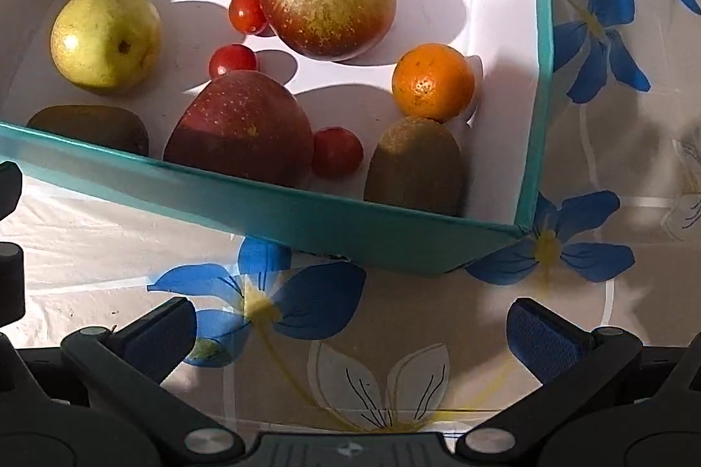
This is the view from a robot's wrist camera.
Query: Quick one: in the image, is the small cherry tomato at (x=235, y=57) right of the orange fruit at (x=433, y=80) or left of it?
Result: left
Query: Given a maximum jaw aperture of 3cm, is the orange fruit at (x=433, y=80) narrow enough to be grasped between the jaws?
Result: nope
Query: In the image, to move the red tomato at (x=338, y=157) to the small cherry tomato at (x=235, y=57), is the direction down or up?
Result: up
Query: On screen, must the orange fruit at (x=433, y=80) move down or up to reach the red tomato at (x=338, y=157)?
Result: down
